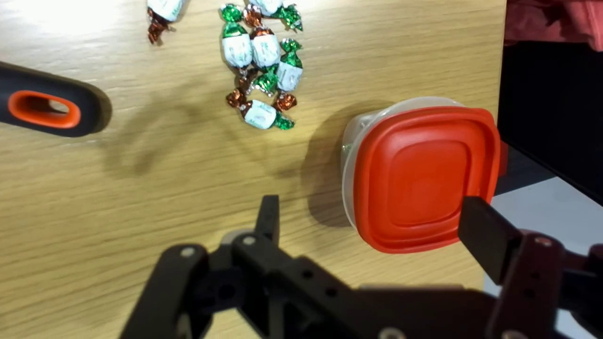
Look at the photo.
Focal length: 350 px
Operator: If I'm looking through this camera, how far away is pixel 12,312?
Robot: 11.3 inches
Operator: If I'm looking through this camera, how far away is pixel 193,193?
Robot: 11.6 inches
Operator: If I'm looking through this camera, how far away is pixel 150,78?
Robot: 9.9 inches
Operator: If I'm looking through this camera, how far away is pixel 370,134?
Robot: 9.5 inches
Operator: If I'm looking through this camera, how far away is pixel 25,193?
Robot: 10.1 inches
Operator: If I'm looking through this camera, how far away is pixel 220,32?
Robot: 10.0 inches
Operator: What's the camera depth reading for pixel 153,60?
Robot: 9.8 inches
